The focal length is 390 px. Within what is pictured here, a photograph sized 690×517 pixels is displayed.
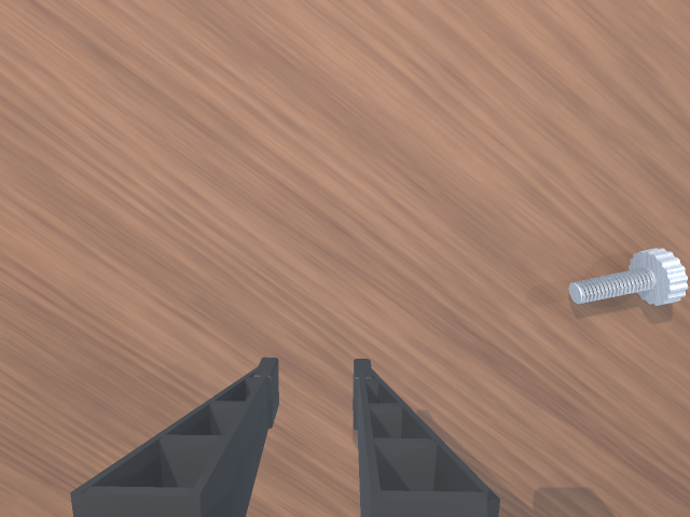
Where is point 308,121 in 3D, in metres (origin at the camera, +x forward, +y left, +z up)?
(0.203, 0.019, 0.071)

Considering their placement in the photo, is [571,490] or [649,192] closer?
[649,192]

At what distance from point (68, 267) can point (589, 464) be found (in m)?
0.328

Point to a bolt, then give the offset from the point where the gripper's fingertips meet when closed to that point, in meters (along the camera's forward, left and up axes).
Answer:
(646, 276), offset (0.049, -0.164, 0.038)

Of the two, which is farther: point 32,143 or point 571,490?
point 571,490

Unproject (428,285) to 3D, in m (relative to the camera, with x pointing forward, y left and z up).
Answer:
(0.219, -0.047, -0.015)

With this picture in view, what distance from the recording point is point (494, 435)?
0.773 feet

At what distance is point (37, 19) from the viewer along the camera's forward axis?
19.5 cm

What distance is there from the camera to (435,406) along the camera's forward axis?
232 mm

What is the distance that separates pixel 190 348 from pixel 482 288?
0.171 meters

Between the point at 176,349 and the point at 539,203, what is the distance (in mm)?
220

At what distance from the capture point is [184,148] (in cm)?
20.6

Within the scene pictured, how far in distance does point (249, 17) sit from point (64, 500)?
30.7 centimetres

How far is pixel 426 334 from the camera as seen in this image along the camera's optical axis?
22.4 centimetres

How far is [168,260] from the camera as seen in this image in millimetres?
217

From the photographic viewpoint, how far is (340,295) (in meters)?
0.220

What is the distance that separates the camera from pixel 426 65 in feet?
0.647
